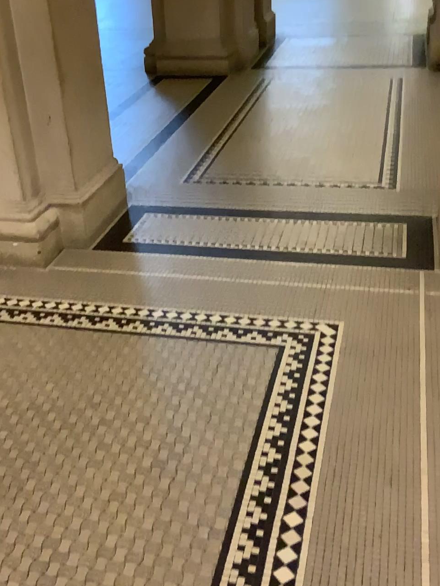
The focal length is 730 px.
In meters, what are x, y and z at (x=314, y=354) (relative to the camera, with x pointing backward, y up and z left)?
(-2.70, -0.23, -0.35)

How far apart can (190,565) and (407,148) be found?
3.47 meters

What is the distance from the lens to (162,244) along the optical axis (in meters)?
3.63

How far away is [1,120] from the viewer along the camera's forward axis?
3256 mm

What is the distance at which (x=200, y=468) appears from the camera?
2.20 m

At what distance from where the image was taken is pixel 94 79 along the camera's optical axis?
370cm

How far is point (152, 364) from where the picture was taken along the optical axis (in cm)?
270

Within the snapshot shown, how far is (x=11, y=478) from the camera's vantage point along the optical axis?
7.15 feet

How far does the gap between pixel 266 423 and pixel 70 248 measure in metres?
1.65

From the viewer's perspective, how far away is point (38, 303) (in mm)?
3111

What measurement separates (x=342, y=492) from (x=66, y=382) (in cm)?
108

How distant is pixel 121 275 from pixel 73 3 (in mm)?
1257

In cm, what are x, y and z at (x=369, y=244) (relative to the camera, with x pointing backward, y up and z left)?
(-352, 23, -71)

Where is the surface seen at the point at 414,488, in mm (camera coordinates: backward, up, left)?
(-2085, -555, -549)

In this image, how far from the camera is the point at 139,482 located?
84.8 inches

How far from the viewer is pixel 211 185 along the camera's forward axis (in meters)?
4.30

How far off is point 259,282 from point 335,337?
0.54 metres
